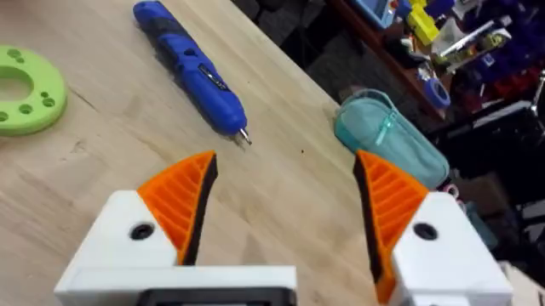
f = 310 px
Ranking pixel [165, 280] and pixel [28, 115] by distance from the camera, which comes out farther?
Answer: Pixel [28, 115]
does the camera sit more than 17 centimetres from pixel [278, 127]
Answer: Yes
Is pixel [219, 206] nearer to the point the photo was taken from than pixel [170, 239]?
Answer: No
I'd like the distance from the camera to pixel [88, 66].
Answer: 15.2 centimetres
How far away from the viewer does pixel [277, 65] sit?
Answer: 24.6 centimetres
